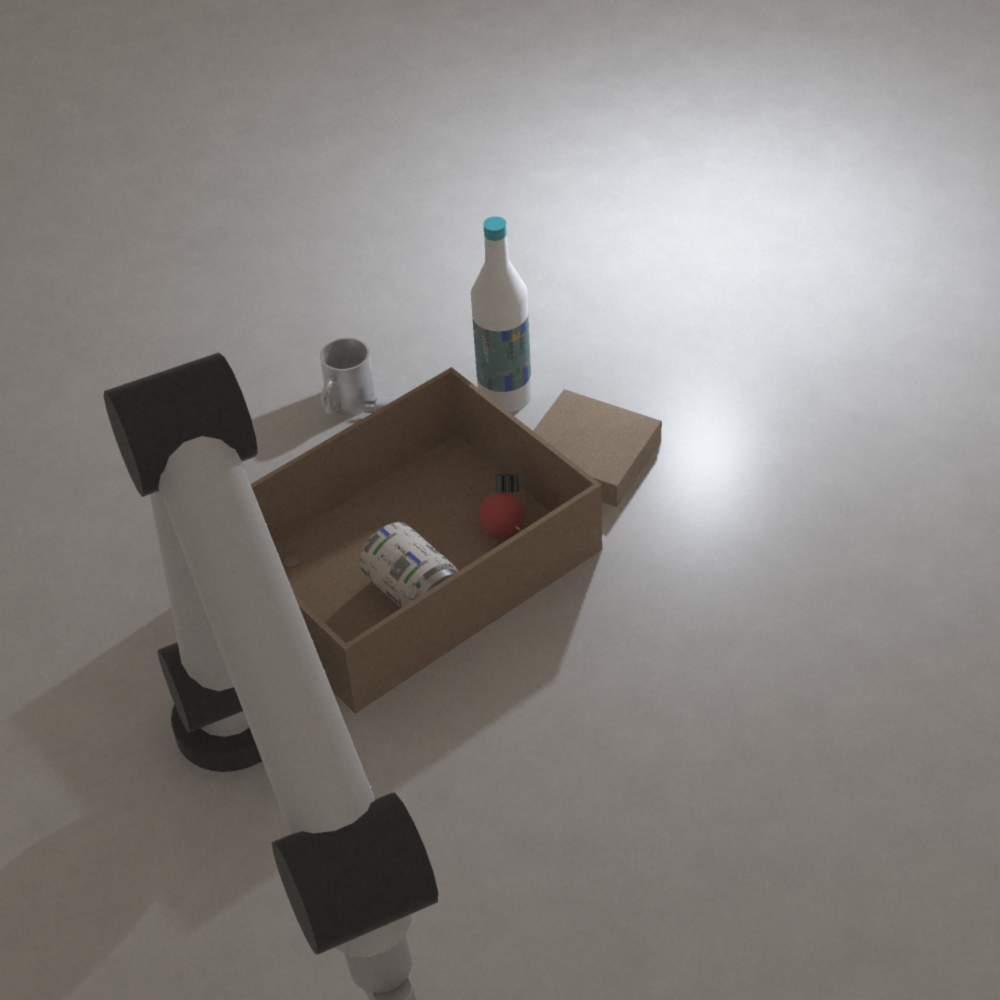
Q1. Is the width of the mug above 0.09 feet?
A1. Yep.

Q2. What distance is the box from the camera at (feet)?
A2. About 8.3 feet from the camera.

Q3. What is the longest dimension of the mug (feet)?
A3. Roughly 0.4 feet at its longest.

Q4. From this vantage point, how far off is the mug (feet)?
A4. 8.5 feet from the camera.

Q5. please estimate depth for the bottle
[feet]
A5. The depth is 8.3 feet.

Q6. Calculate the distance from the bottle at [501, 324] to the box at [601, 440]. [feet]
A6. Around 0.7 feet, point to point.

